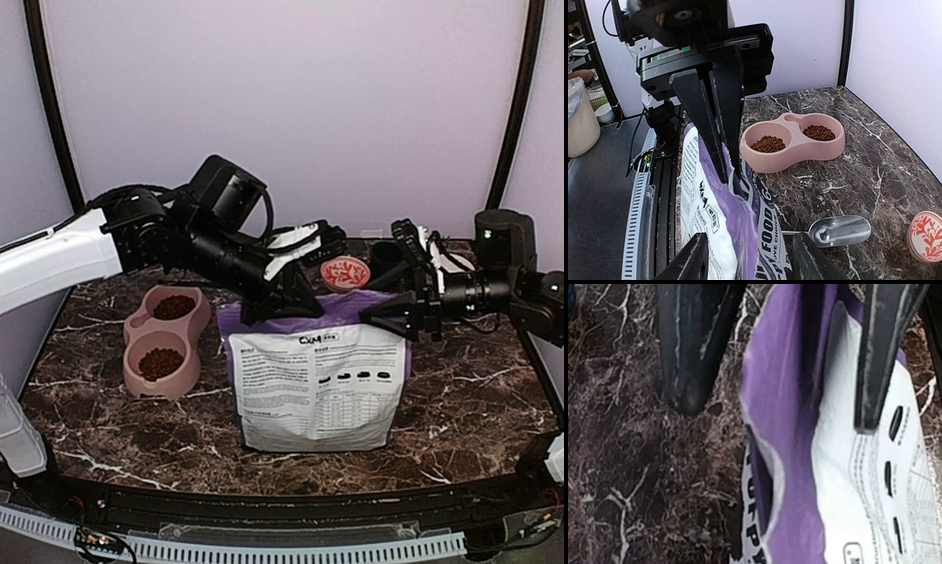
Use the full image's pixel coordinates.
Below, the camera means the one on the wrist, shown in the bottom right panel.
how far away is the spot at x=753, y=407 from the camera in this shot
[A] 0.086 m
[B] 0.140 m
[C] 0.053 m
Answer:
[A] 0.086 m
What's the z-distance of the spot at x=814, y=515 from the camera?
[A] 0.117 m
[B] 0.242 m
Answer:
[A] 0.117 m
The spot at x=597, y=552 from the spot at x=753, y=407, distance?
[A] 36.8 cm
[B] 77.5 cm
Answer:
[A] 36.8 cm
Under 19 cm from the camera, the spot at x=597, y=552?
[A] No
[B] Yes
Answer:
[A] No
